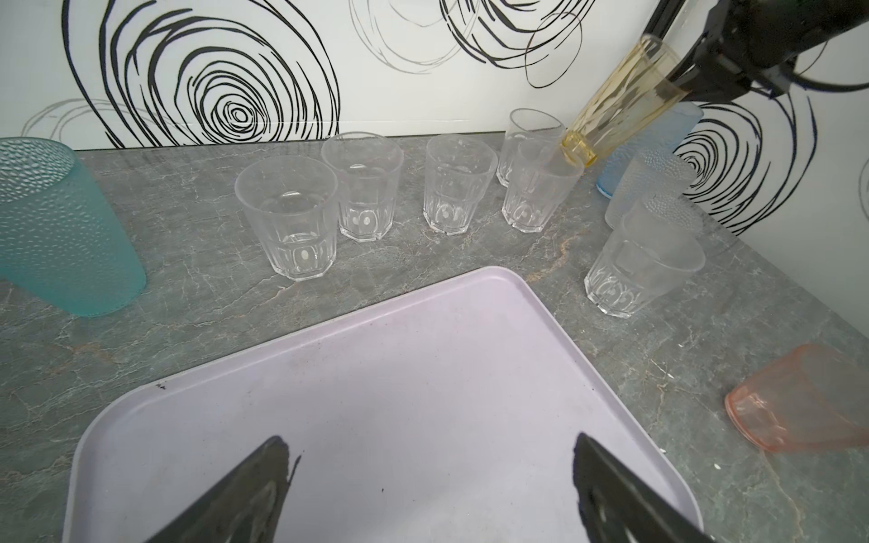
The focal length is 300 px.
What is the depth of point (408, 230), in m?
0.392
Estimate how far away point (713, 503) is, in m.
0.248
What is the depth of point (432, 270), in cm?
35.6
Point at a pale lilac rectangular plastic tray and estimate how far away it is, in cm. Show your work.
Location: (432, 398)
Endpoints: (110, 405), (623, 405)
Apparent span = 623 - 110 = 513 px
Physical span ≈ 40.4 cm
Distance from the camera = focal length * physical span / apparent span = 300 * 40.4 / 513 = 23.6 cm
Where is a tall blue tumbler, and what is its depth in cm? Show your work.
Location: (97, 272)
Endpoints: (72, 151), (72, 313)
Apparent span = 313 - 151 = 162 px
Physical span ≈ 12.3 cm
Distance from the camera = focal length * physical span / apparent span = 300 * 12.3 / 162 = 22.8 cm
